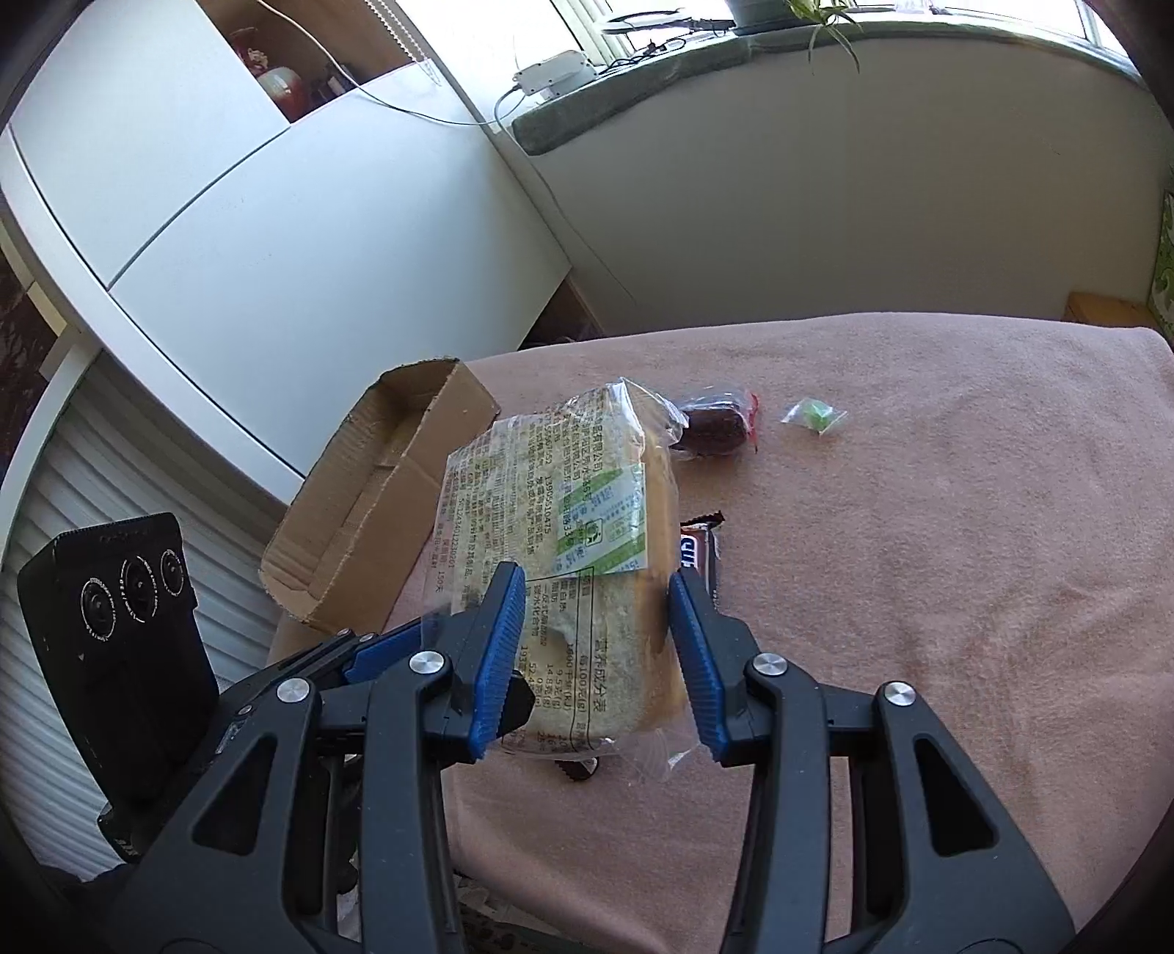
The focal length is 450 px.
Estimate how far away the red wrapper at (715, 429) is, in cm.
26.3
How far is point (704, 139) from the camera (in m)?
0.518
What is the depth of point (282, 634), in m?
0.376
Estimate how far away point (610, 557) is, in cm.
11.6
